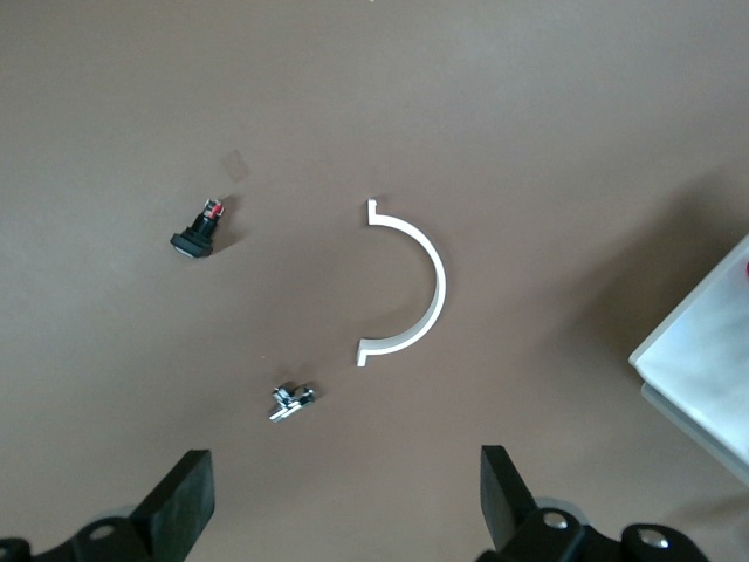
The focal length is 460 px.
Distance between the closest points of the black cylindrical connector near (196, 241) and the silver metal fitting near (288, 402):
18 cm
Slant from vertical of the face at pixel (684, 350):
71 deg
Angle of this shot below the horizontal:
74 deg
